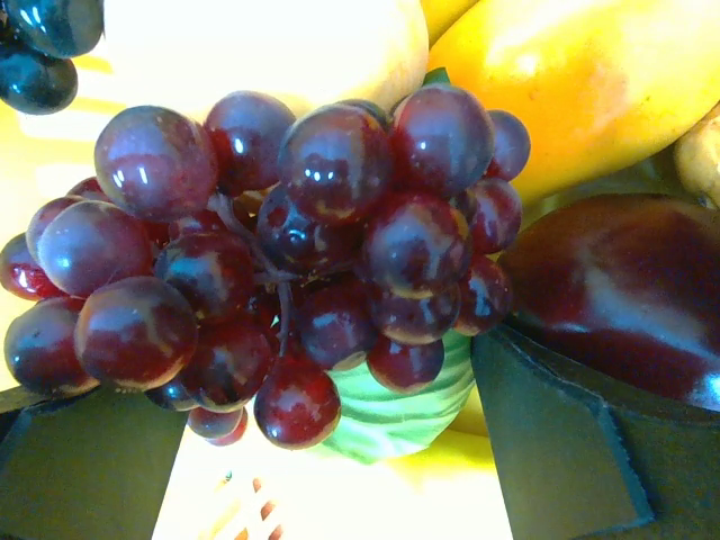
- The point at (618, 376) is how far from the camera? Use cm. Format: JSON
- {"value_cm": 10.0}
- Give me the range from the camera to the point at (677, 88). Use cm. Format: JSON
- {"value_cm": 11.1}
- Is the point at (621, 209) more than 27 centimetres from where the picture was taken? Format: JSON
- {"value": false}
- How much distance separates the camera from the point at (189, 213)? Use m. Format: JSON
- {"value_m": 0.081}
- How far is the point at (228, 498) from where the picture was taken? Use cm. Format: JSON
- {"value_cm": 17.8}
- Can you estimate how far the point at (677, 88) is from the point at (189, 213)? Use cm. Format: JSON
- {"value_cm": 12.2}
